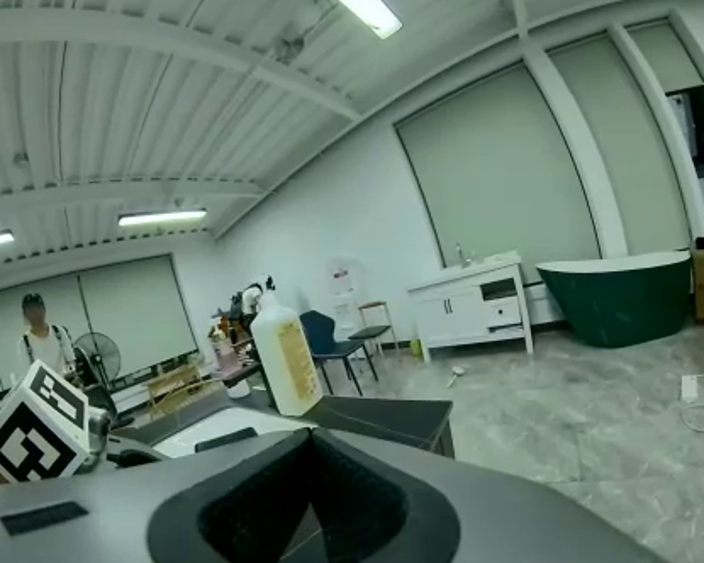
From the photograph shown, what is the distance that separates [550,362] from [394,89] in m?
2.91

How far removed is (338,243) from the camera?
3398mm

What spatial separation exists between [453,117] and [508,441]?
2901 millimetres

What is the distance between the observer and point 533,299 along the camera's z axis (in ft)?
7.32

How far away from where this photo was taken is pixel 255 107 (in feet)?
7.27

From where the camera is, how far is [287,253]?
12.798ft

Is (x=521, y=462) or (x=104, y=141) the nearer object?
(x=521, y=462)

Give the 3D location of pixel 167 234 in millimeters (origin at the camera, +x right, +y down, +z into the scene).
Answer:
(-3433, -959, 4065)

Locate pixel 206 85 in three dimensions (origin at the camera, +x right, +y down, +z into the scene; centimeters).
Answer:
(-114.8, -169.0, 167.6)

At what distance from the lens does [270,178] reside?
11.881ft

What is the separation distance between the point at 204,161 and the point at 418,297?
2.89 metres

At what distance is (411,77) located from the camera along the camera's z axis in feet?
7.64

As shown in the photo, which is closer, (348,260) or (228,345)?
(228,345)

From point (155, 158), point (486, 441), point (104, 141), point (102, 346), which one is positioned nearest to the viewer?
point (486, 441)

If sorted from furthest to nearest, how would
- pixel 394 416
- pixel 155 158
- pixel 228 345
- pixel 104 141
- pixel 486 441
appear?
1. pixel 155 158
2. pixel 104 141
3. pixel 486 441
4. pixel 228 345
5. pixel 394 416

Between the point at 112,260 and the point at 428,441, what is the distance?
16.804 ft

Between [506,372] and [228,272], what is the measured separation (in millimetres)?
4936

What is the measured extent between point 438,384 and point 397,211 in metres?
1.91

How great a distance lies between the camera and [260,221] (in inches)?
162.51

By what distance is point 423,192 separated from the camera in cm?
280.3

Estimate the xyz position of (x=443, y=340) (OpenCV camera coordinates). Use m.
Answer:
(0.859, 0.529, 2.313)

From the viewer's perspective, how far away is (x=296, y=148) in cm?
327.6

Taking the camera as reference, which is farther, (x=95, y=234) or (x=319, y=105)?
(x=95, y=234)
